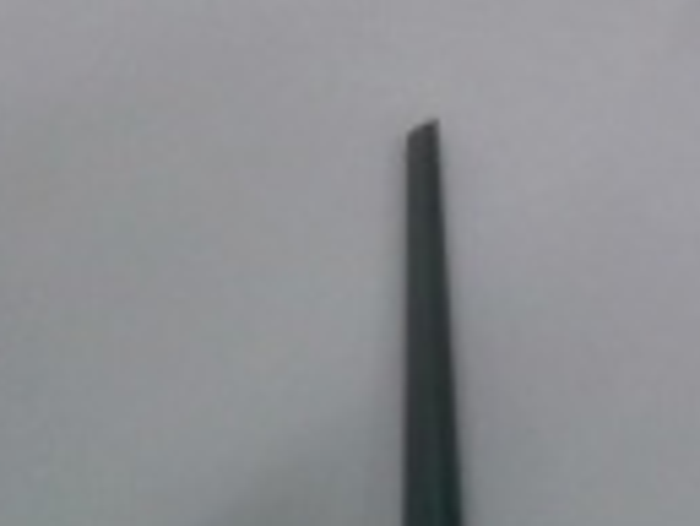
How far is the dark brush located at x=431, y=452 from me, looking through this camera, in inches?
6.3 inches
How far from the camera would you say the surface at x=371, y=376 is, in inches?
6.6 inches
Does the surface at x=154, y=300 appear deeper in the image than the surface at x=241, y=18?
no
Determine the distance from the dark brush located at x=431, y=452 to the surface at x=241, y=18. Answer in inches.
3.5 inches
